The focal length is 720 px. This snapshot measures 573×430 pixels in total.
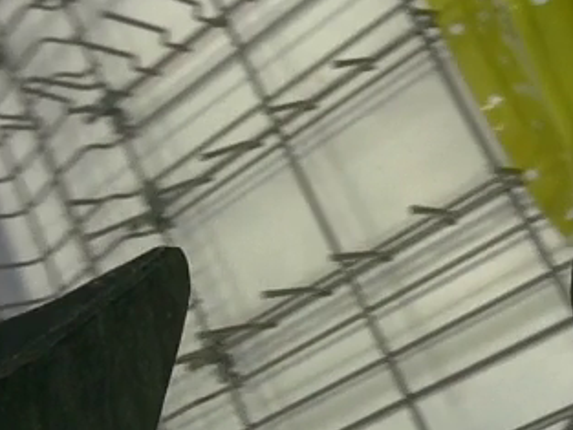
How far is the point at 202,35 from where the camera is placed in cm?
48.6

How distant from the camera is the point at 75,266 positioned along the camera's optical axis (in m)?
0.54

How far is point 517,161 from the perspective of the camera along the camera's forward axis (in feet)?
1.17

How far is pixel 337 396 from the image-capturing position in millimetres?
452

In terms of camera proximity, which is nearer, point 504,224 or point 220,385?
point 504,224

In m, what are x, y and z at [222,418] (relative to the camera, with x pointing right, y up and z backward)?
(-0.040, -0.134, -0.491)

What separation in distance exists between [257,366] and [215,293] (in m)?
0.06

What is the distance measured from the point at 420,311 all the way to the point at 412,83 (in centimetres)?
13.8

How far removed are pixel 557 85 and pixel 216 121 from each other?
1.025 ft

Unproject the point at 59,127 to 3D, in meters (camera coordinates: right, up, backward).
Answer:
(-0.161, 0.064, -0.544)

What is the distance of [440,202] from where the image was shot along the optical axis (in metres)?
0.42

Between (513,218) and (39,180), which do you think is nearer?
(513,218)

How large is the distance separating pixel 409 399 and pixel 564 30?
28.0 centimetres

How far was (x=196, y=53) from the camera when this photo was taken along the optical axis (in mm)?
490

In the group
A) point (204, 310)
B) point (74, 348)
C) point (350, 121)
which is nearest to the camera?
point (74, 348)

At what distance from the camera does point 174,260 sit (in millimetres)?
153

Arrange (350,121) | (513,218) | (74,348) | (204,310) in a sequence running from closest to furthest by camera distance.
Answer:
(74,348)
(513,218)
(350,121)
(204,310)

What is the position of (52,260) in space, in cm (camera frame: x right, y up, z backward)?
(-16.5, -3.2, -54.6)

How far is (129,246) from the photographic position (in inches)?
20.43

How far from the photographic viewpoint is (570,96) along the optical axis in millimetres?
204

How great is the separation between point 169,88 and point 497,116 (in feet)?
0.77

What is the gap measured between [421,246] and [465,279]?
0.110 feet

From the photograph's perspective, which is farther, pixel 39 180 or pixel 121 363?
pixel 39 180
